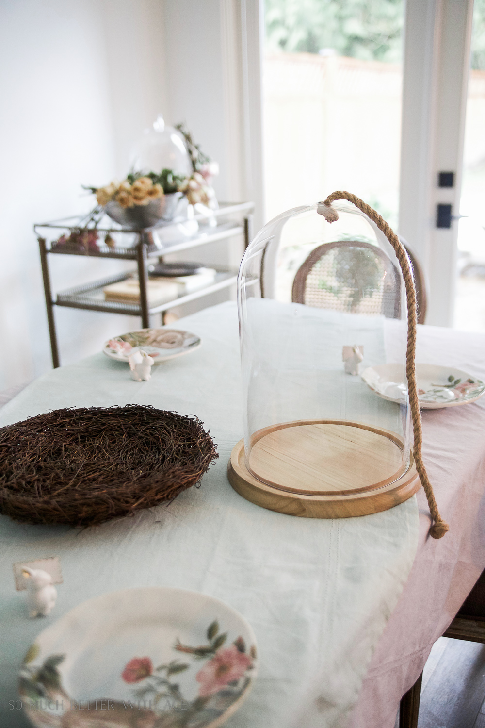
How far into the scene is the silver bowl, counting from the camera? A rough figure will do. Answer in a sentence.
The camera is 2.7 m from the silver bowl.
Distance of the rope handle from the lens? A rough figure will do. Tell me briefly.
About 1.4 m.
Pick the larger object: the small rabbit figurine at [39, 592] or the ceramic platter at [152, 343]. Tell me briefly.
The ceramic platter, in real size.
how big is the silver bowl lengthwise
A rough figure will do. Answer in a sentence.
It comes to about 0.2 m.
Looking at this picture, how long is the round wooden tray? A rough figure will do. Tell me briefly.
Approximately 0.3 m.
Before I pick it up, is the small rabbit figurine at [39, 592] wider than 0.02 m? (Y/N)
Y
